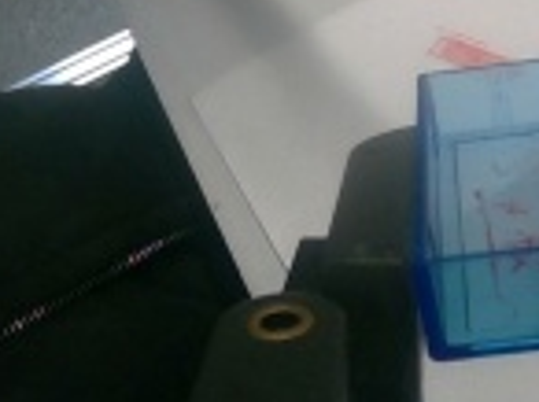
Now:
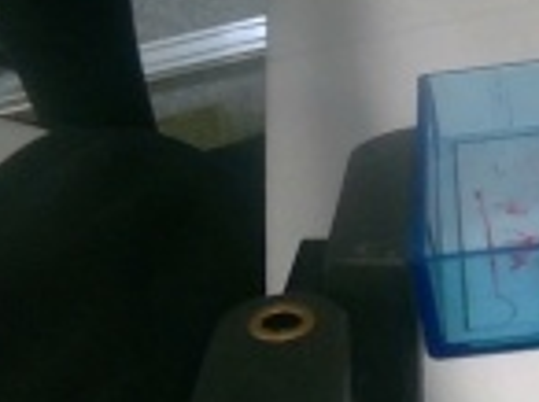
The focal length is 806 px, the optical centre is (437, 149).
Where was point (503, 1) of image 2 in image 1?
out of view
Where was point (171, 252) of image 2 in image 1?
[77, 134]
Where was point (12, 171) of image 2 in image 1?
out of view
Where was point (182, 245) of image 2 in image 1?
[84, 128]
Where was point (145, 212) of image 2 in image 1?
[42, 119]
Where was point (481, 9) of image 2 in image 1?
out of view
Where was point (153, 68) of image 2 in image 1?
out of view
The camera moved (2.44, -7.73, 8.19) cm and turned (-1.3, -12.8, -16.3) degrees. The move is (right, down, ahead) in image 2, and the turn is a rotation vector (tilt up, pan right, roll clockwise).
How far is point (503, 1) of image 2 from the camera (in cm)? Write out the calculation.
Same point in image 1: out of view, so can't triangulate
Depth ~ 28.9 cm
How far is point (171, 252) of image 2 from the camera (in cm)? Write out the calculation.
Same point in image 1: (77, 134)
Lens distortion: small
Corrected for the turn = (77, 134) rotated by (1.3, 12.8, 16.3) degrees = (293, 48)
Parallax in y = 48 - 252 = -204 px
Pixels from centre = 48 - 149 = -101 px
Depth = (focal length * move down - pixels from centre * move ahead) / parallax = (806 * (-7.73) - (-101) * 8.19) / (-204) = (-6230.38 - (-827.19)) / (-204) = -5403.19 / (-204) = 26.5 cm
